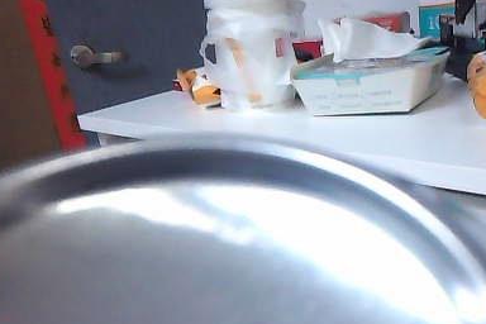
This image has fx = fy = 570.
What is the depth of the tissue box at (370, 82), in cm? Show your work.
True span ≈ 14.7 cm
Edge pixels: (294, 88), (441, 78)
Span in the image = sqrt((441 - 294)^2 + (88 - 78)^2) = 147 px
Distance = focal length * true span / span in the image = 570 * 14.7 / 147 = 57.0 cm
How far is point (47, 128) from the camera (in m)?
1.81
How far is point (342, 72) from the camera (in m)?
0.54
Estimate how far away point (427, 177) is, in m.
0.42
